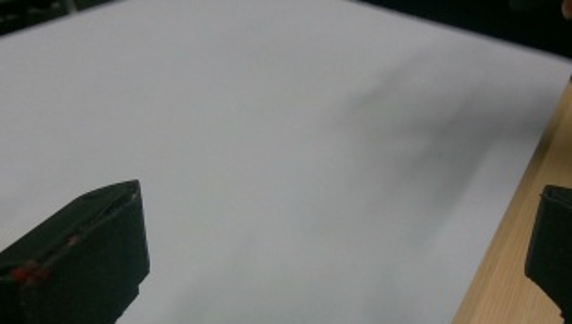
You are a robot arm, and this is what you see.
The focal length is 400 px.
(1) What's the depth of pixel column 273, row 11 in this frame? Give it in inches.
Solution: Close to 20.0 inches.
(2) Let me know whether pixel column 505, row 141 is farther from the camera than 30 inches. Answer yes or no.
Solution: no
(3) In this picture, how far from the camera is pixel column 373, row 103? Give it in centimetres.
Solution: About 35.6 centimetres from the camera.
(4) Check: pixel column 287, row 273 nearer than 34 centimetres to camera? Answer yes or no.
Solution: yes
